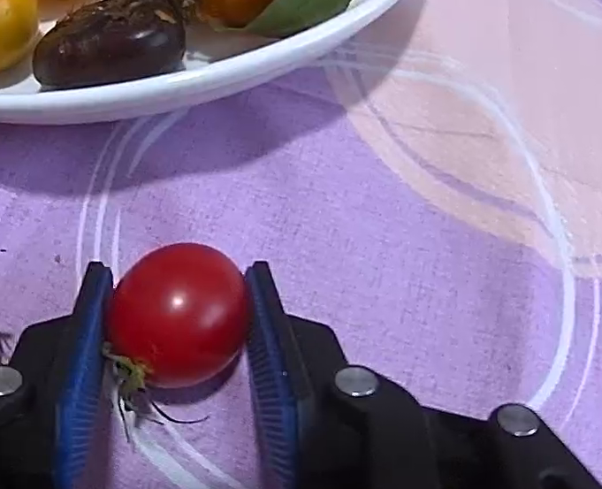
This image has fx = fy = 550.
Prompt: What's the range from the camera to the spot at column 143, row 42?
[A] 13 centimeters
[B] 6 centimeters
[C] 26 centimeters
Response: [A] 13 centimeters

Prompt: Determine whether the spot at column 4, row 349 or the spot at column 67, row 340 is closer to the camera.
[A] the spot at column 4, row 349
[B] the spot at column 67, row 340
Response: [B] the spot at column 67, row 340

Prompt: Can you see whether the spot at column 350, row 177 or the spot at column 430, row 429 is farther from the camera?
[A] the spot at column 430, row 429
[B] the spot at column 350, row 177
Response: [B] the spot at column 350, row 177

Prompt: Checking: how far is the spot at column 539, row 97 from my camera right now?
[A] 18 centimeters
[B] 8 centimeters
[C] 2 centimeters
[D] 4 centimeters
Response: [A] 18 centimeters

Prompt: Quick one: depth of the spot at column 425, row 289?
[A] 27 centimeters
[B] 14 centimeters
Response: [B] 14 centimeters

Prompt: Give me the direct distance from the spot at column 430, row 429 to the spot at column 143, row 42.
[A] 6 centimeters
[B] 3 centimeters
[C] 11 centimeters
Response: [C] 11 centimeters

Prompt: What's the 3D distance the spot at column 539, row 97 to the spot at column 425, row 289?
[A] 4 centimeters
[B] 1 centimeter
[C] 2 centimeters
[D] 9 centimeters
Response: [D] 9 centimeters

